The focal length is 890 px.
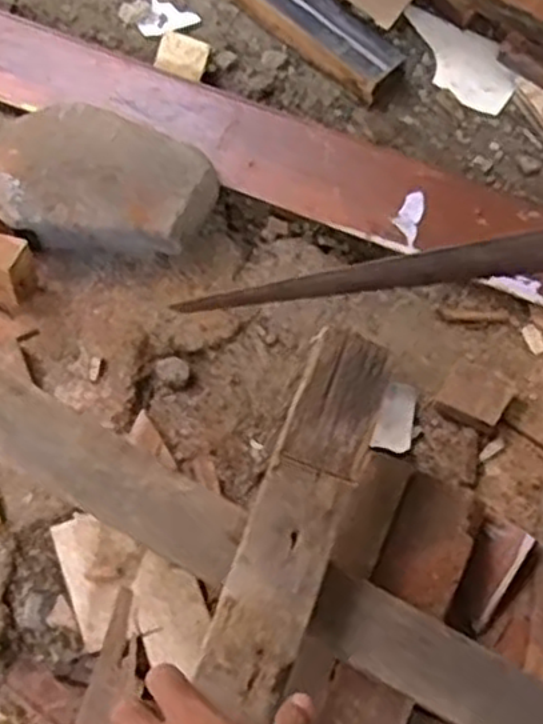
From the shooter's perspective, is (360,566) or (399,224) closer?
(360,566)

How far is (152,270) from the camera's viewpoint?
2.812 ft

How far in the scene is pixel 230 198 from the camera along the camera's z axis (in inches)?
35.62

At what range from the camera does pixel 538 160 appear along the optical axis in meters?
0.896

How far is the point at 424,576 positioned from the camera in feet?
2.201

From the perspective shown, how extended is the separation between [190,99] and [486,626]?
561mm

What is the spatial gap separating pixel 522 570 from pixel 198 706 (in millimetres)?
324

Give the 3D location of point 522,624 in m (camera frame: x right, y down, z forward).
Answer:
(0.203, 0.212, 0.715)

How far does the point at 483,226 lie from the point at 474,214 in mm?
14

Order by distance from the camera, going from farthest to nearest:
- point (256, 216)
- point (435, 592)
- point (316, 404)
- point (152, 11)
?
1. point (152, 11)
2. point (256, 216)
3. point (435, 592)
4. point (316, 404)

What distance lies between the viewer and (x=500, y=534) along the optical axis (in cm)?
71.8

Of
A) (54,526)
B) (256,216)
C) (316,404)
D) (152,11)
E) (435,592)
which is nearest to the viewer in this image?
(316,404)

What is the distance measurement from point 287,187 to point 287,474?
1.179ft

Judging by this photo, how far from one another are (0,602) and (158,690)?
24.7 cm

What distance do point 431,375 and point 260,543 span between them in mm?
285

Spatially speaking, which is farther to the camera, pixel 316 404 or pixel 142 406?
pixel 142 406

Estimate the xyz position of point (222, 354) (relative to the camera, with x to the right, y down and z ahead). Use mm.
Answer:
(-46, -7, 832)

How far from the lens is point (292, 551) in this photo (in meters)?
0.589

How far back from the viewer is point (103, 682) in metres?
0.710

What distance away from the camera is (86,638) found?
2.387ft

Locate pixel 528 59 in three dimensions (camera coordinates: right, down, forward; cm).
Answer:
(26.2, -30.7, 90.4)

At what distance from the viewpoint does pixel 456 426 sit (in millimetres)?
783

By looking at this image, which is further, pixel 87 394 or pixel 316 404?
pixel 87 394
